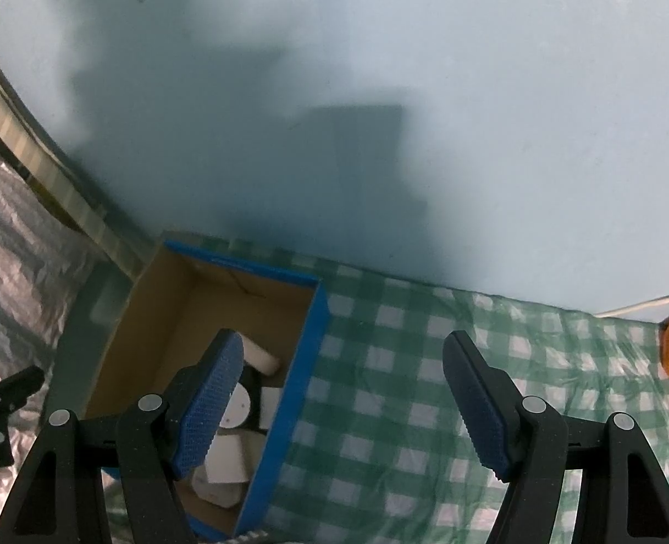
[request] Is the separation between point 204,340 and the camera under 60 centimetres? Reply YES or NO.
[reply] YES
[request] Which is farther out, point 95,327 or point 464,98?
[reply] Between point 95,327 and point 464,98, the one lying at greater depth is point 95,327.
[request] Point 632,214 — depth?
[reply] Looking through the camera, point 632,214 is about 23 centimetres away.
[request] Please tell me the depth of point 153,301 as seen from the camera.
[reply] Seen from the camera, point 153,301 lies at a depth of 41 centimetres.
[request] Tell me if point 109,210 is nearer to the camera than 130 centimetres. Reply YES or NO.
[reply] YES
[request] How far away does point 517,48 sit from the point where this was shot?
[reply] In camera coordinates, point 517,48 has a depth of 16 centimetres.
